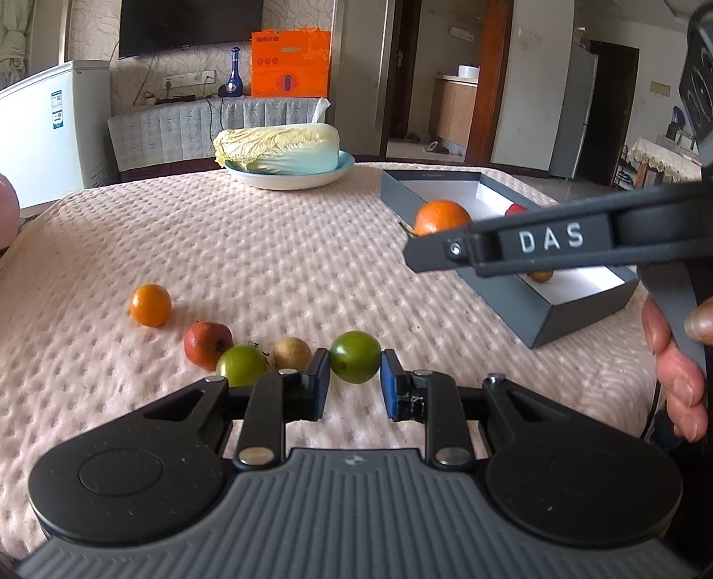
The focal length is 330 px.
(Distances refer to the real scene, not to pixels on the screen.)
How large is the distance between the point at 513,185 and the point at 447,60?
3.36 m

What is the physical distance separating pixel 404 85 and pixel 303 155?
3.30 meters

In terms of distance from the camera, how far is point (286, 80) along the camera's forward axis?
1479 millimetres

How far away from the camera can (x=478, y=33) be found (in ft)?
9.37

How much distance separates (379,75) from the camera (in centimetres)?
192.4

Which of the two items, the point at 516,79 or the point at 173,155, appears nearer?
the point at 173,155

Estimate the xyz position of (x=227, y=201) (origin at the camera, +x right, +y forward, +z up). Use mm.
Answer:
(-168, 407, 101)

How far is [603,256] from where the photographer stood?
0.233ft

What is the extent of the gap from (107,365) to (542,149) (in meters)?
3.40

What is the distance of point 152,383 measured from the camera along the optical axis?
17.0 cm

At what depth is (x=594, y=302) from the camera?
0.22 meters

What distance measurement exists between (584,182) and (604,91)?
120.2 centimetres

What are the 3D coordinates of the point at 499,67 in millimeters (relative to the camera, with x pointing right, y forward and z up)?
(1142, 2060, 1681)

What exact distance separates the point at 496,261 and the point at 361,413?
11.6 cm

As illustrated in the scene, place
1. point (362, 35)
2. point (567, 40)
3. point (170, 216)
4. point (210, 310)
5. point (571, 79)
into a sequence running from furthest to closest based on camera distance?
point (571, 79) → point (567, 40) → point (362, 35) → point (170, 216) → point (210, 310)

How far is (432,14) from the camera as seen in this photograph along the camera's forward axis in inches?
104.51

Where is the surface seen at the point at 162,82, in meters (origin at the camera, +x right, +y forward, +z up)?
(-1.203, 1.550, 1.229)

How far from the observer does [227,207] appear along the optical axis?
0.39 meters

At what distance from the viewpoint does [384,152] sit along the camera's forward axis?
227.3cm

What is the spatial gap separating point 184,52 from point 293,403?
2.25m

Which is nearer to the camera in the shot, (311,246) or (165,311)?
(165,311)

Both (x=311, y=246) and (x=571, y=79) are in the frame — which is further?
(x=571, y=79)

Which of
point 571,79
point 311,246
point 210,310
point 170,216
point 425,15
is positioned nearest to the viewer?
point 210,310
